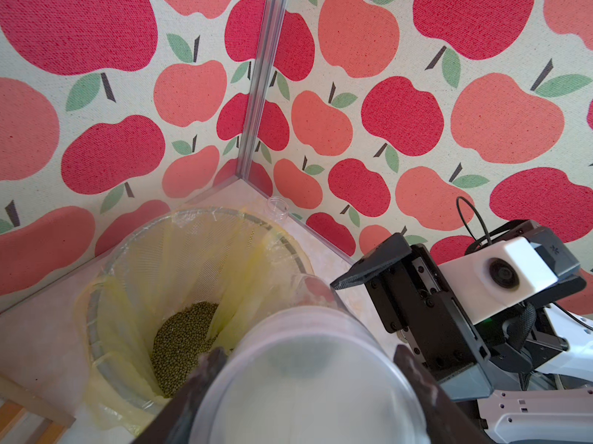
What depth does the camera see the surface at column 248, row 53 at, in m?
0.612 m
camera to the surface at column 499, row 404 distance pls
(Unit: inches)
16.0 in
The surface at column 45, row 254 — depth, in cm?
46.8 cm
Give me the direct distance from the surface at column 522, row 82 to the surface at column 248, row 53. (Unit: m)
0.577 m
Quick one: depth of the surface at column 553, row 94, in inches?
15.9 in
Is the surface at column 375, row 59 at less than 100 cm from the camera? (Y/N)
Y
